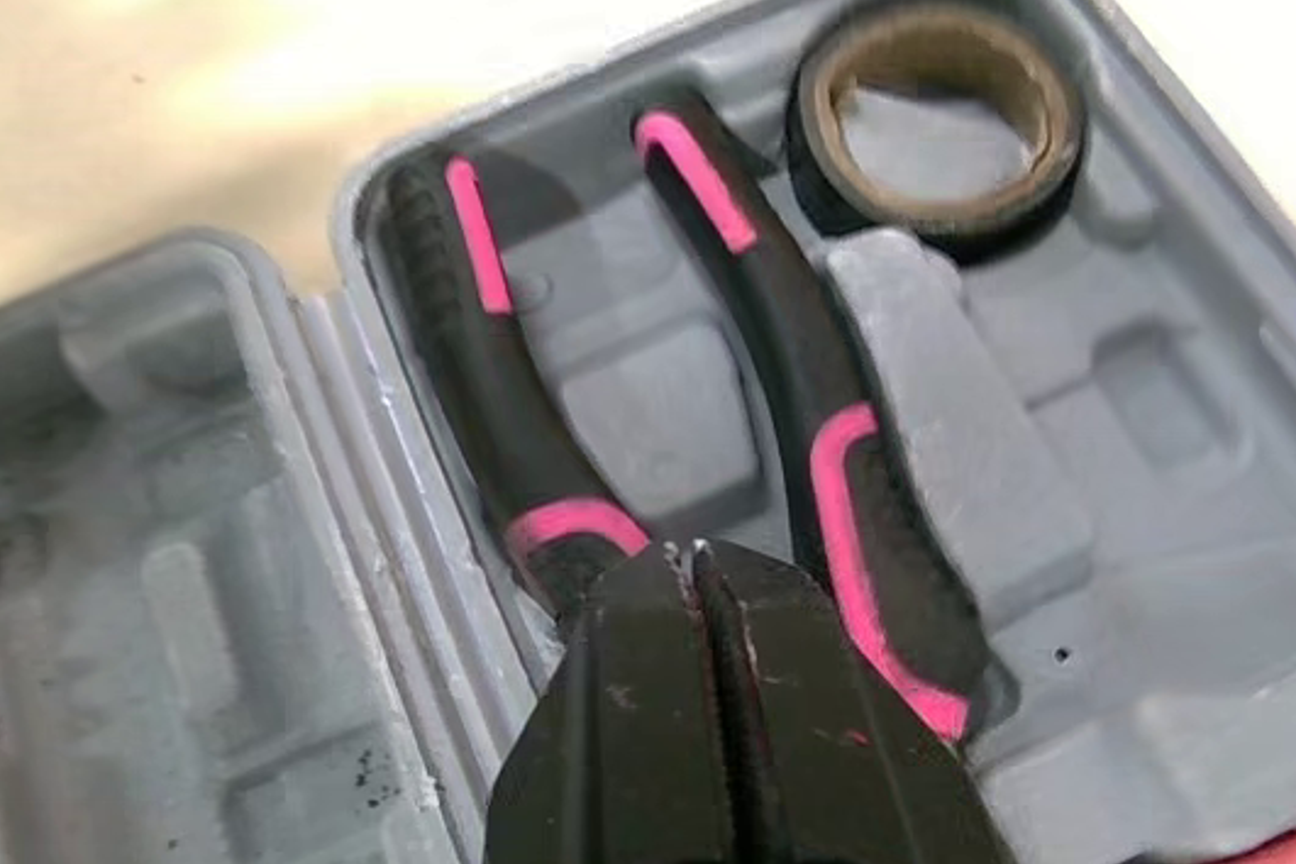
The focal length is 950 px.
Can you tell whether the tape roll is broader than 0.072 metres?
no

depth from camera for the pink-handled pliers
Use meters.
0.124

